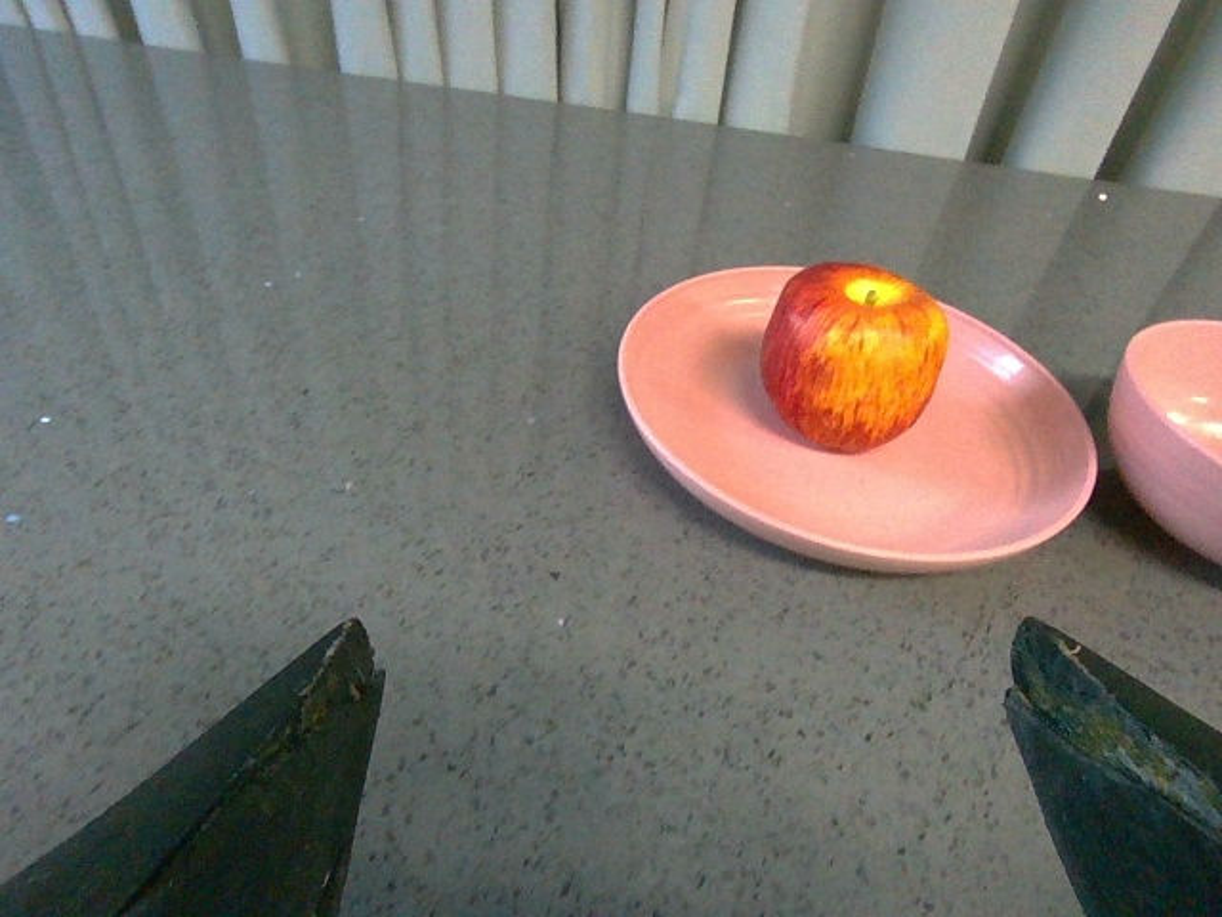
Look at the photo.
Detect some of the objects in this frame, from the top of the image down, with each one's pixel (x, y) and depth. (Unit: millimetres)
1. red apple: [852, 356]; 279 mm
2. pink bowl: [1165, 419]; 267 mm
3. pink plate: [1001, 459]; 320 mm

